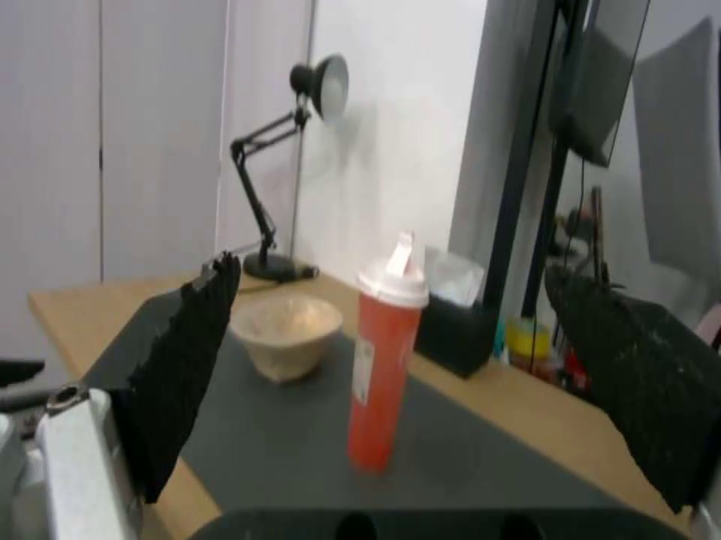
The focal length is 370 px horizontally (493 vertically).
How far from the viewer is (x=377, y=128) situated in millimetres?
1010

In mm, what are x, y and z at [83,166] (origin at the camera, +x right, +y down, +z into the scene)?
(-779, -216, 1016)

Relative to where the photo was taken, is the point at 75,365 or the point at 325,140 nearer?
the point at 75,365

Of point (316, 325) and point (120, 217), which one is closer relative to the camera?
point (316, 325)

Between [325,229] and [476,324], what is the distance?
58.9cm

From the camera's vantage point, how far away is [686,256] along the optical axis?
146.6 centimetres

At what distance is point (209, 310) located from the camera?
96 millimetres

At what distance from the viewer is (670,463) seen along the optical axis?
0.08 metres

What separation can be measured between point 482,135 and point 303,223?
590mm

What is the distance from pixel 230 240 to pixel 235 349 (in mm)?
848

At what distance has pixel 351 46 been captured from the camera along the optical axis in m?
1.05

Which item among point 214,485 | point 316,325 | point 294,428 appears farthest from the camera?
point 316,325

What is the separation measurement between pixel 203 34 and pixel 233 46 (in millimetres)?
100

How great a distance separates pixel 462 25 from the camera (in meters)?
0.85

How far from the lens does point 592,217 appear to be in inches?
92.38

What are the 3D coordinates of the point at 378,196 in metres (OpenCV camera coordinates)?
(0.050, -0.151, 1.016)

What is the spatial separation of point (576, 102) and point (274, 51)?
903mm

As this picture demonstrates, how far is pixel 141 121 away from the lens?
1.12 meters

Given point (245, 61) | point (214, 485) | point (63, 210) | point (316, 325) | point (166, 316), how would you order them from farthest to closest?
point (245, 61) > point (63, 210) > point (316, 325) > point (214, 485) > point (166, 316)

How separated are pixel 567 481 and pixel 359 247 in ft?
2.26

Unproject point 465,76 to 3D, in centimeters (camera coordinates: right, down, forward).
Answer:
(24.4, -33.8, 84.9)

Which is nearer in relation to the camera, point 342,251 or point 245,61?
point 342,251

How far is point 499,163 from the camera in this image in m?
1.02
